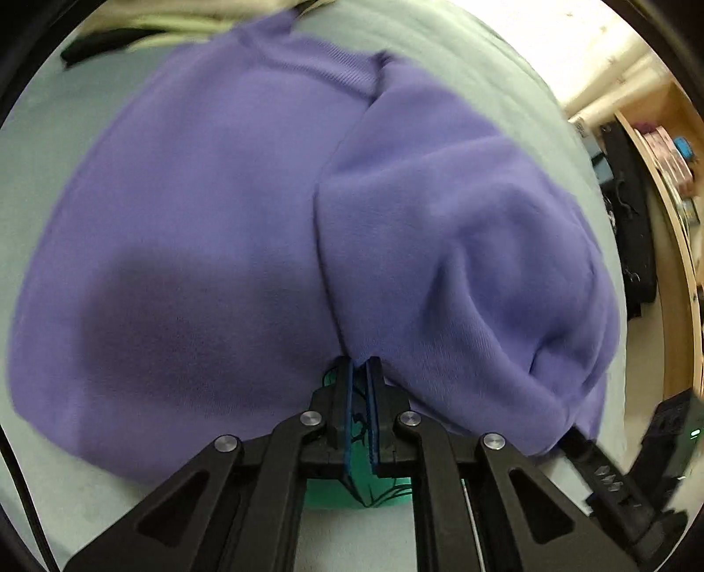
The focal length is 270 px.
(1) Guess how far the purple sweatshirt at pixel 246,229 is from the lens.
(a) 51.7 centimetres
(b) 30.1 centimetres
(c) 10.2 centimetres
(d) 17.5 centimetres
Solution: c
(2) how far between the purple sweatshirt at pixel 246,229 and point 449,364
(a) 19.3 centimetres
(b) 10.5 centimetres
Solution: b
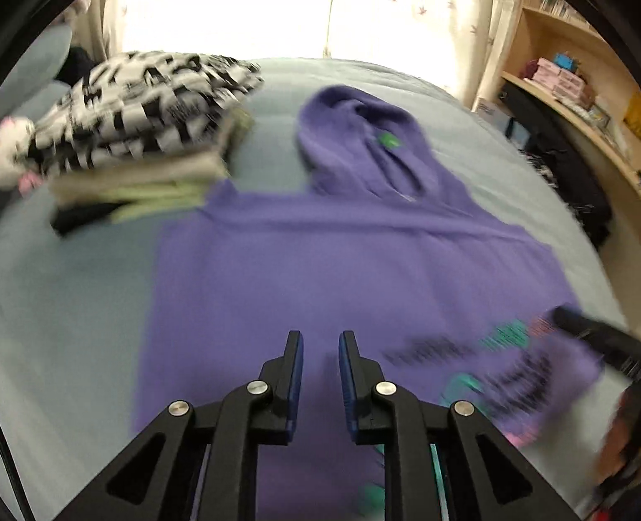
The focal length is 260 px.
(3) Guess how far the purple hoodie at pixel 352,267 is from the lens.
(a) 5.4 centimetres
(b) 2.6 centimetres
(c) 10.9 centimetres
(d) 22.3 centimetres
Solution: d
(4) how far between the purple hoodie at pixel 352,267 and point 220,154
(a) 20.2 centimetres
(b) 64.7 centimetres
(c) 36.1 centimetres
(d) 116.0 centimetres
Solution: a
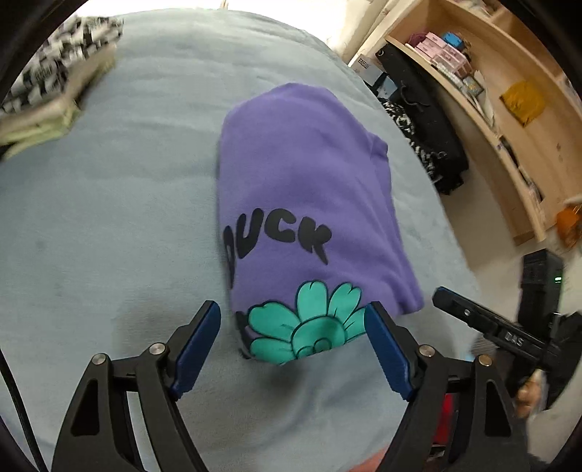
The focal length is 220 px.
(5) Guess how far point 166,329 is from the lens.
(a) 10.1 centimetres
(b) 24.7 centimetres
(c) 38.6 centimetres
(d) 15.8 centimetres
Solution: d
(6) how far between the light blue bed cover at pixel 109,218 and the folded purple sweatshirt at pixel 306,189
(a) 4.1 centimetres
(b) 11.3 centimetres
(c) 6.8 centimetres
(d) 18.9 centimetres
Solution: d
